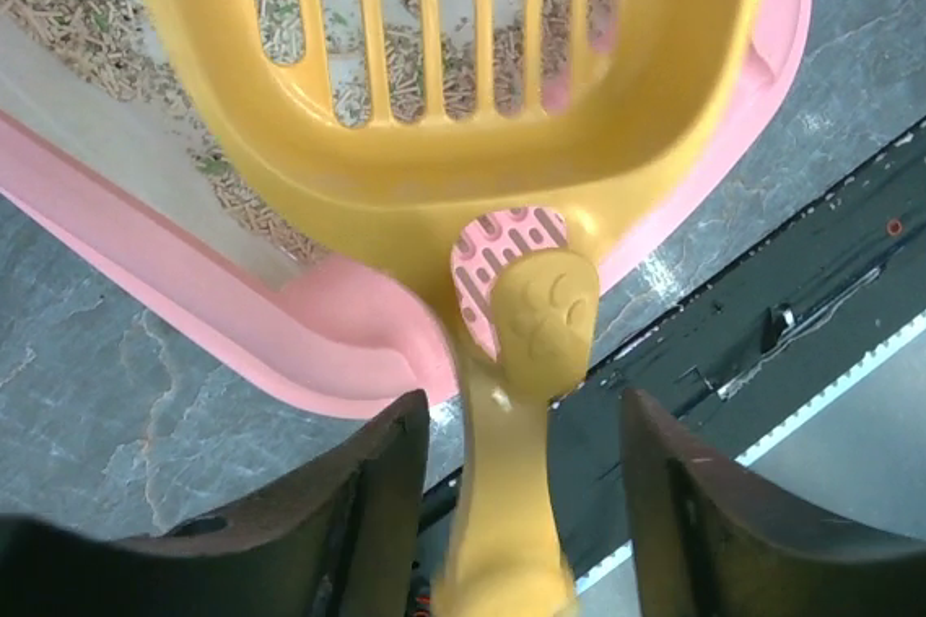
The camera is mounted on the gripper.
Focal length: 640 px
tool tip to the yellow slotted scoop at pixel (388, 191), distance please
2.5 in

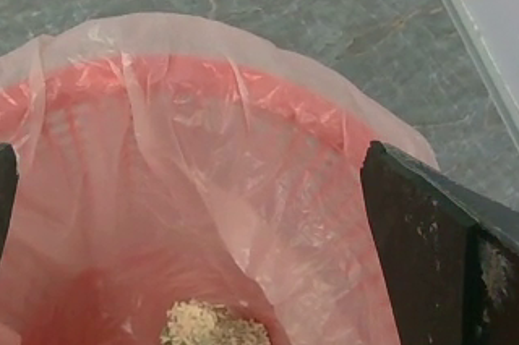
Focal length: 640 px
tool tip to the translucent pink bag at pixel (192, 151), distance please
4.7 in

